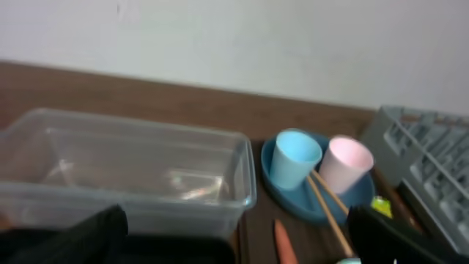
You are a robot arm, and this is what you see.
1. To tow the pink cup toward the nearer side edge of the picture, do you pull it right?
yes
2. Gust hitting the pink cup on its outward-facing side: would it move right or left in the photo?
left
